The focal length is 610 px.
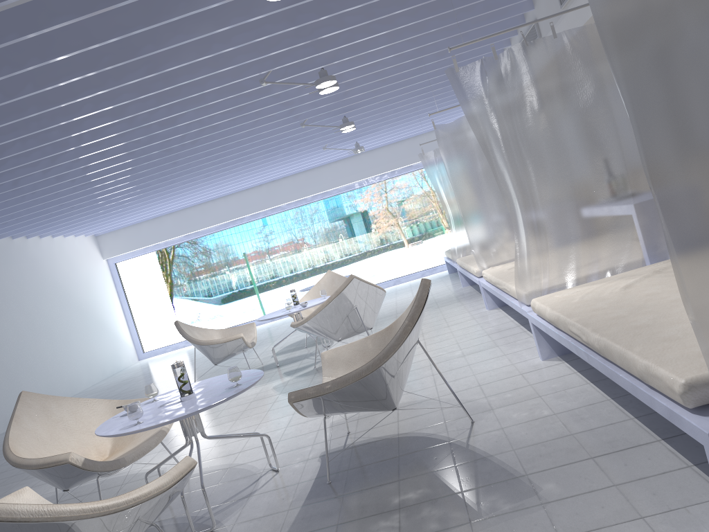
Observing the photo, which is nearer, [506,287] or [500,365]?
[500,365]

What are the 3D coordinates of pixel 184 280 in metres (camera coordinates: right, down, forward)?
(-3.64, 0.30, 13.14)

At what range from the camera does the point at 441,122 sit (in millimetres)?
10447

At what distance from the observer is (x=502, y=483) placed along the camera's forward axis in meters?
2.31

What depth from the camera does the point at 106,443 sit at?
3.58 meters

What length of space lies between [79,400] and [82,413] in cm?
9

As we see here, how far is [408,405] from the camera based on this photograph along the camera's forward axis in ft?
12.0

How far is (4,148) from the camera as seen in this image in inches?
191

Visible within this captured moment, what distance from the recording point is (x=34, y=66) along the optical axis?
3.38 m

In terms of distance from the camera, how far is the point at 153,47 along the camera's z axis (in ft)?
12.0

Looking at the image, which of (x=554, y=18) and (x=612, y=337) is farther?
(x=554, y=18)

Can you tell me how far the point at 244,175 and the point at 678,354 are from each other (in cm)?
838

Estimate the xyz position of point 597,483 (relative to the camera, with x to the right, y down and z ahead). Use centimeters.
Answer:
(84, 75, 211)

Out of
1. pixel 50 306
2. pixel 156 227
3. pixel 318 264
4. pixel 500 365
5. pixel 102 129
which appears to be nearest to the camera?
pixel 500 365

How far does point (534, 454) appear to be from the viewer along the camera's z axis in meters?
2.47

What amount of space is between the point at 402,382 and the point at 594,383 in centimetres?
99

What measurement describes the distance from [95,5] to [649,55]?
101 inches

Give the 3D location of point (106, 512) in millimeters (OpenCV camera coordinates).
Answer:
(-732, 728, 1817)

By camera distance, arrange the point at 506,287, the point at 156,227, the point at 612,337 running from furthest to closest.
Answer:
the point at 156,227
the point at 506,287
the point at 612,337

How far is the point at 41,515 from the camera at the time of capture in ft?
5.68

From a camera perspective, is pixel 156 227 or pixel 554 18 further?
pixel 156 227

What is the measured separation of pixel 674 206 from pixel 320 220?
11421 millimetres

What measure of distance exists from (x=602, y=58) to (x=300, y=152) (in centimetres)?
608
